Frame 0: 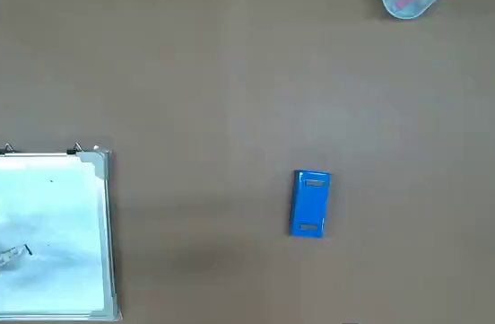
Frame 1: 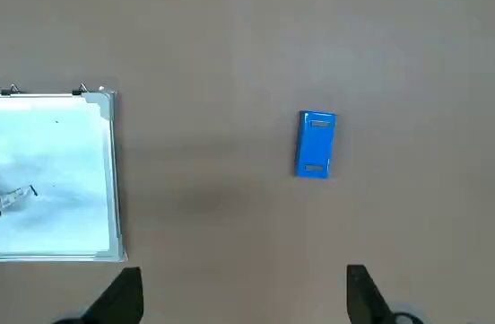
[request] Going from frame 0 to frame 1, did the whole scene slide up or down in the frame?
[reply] up
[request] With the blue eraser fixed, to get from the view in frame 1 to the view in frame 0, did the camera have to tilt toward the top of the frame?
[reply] yes
